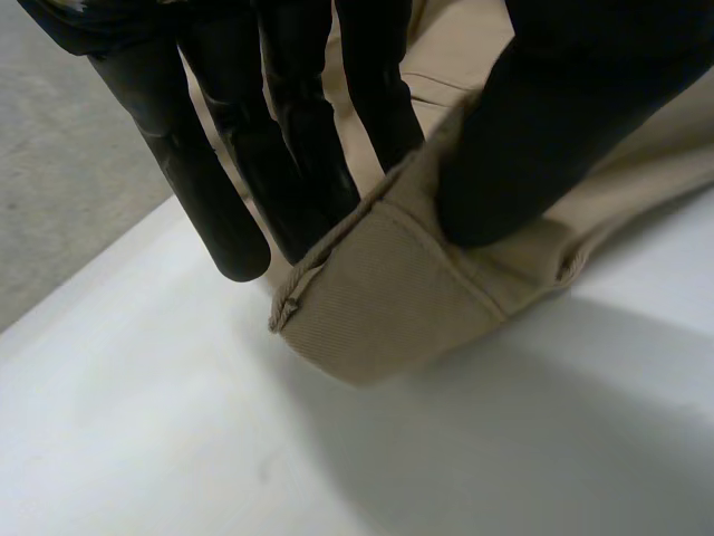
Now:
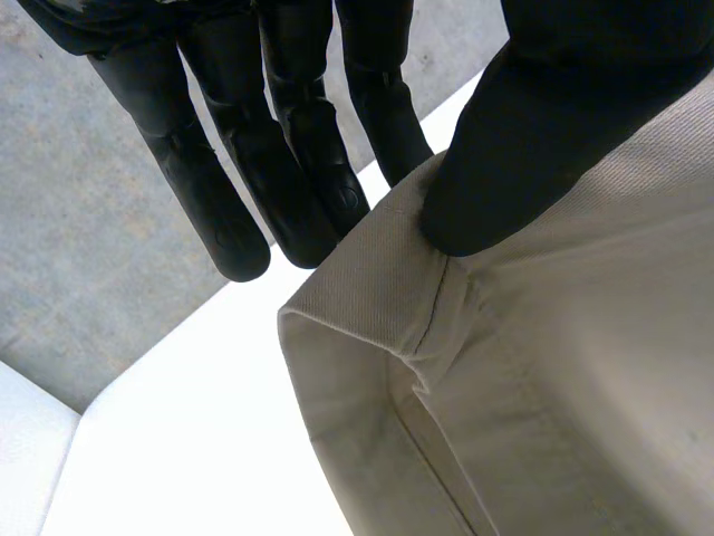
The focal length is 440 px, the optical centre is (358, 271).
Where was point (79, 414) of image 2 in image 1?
out of view
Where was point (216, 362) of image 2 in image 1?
out of view
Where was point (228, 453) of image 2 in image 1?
out of view
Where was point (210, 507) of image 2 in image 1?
out of view
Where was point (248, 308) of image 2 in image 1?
[53, 338]
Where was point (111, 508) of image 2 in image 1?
out of view
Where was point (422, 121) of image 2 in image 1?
hidden
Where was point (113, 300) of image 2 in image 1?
out of view
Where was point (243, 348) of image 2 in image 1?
[29, 396]
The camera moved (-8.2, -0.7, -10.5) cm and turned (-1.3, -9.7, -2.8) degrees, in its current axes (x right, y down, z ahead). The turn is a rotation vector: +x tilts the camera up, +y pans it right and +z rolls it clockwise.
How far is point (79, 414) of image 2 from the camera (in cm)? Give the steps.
Same point in image 1: out of view, so can't triangulate
Depth ~ 64.0 cm
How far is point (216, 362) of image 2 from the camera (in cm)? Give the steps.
Same point in image 1: out of view, so can't triangulate
Depth ~ 52.7 cm
